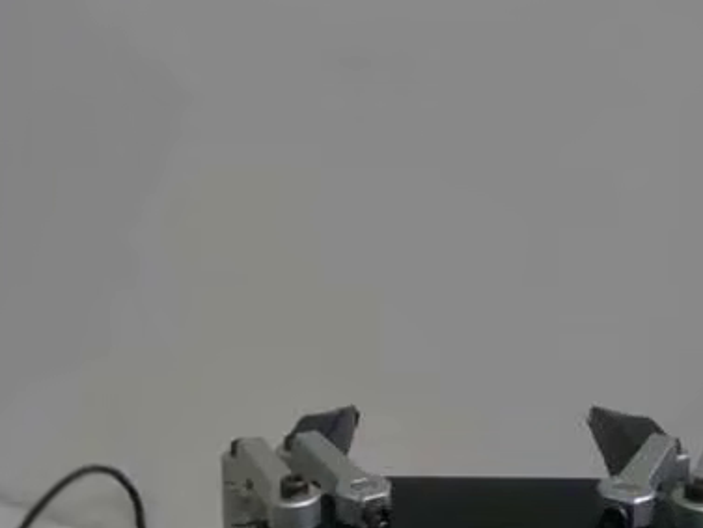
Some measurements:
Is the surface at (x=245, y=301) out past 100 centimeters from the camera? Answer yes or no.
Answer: no
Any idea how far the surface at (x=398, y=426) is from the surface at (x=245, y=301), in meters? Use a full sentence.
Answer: Measured point to point, the surface at (x=398, y=426) and the surface at (x=245, y=301) are 0.166 meters apart.
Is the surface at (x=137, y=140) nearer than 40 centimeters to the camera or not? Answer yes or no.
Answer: no
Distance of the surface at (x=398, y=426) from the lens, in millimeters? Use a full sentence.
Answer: From where the picture was taken, the surface at (x=398, y=426) is about 476 millimeters away.
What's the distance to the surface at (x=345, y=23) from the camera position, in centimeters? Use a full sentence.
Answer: The distance between the lens and the surface at (x=345, y=23) is 48.8 centimeters.
